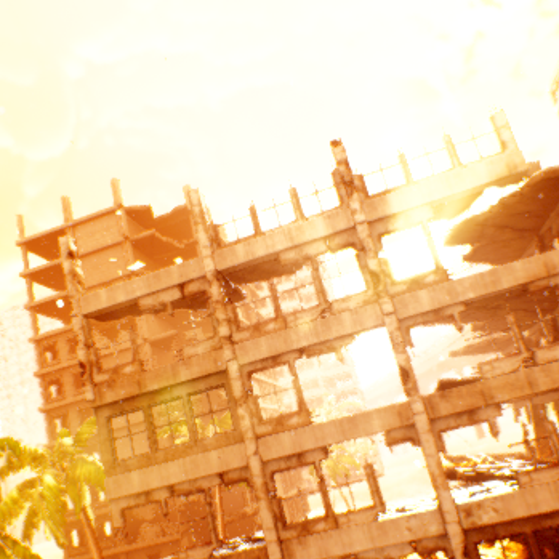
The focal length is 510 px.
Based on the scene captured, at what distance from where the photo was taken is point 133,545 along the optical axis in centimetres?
3700

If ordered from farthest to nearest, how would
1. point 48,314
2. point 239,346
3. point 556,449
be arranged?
point 48,314 > point 239,346 > point 556,449

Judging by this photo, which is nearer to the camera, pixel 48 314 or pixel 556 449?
pixel 556 449

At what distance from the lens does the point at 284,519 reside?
14.3 m

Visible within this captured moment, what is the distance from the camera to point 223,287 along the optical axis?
1691cm

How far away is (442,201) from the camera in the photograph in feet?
52.6

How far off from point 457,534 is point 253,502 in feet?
100

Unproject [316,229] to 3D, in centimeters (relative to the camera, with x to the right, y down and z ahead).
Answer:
(116, -146, 1644)

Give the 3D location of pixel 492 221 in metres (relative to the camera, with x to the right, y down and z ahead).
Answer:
(7.57, -1.93, 18.64)

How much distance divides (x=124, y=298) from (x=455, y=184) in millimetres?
11168

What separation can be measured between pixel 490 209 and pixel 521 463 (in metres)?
10.1

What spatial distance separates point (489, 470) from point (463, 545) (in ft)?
18.9

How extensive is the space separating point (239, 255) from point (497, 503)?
1045 cm

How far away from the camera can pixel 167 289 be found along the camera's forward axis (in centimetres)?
1716

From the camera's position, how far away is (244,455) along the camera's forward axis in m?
14.9

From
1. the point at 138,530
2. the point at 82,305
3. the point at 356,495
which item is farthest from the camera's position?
the point at 356,495

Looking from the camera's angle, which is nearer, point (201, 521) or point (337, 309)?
point (337, 309)

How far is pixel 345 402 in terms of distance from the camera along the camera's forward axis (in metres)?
64.9

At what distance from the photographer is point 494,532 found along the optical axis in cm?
1296

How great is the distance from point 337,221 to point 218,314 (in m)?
4.73

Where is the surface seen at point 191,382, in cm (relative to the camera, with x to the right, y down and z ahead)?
(-281, 334, 1607)

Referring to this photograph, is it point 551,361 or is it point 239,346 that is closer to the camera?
point 551,361

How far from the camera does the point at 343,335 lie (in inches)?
602
